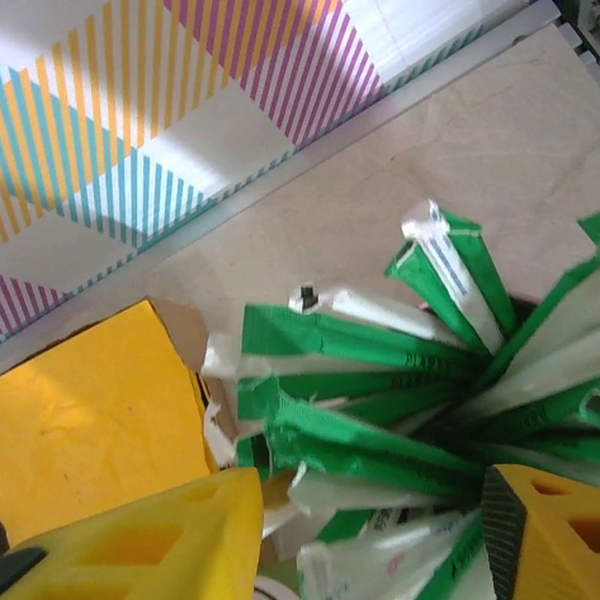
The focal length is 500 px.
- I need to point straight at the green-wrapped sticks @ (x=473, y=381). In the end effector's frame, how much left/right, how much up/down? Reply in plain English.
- To center the green-wrapped sticks @ (x=473, y=381) on the tool axis, the gripper moves 4.6cm right and 5.7cm down.
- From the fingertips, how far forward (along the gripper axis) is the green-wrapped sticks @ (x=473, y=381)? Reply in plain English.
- Measured along the approach axis, the fingertips are short of the green-wrapped sticks @ (x=473, y=381) by 11.9cm.
